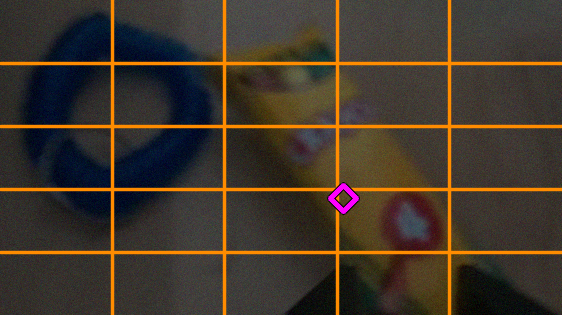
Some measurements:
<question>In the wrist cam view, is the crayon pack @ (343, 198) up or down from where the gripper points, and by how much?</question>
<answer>Up 11 mm.</answer>
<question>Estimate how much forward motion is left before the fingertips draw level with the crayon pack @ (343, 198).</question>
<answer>20 mm.</answer>
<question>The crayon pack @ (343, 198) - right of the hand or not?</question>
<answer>No.</answer>
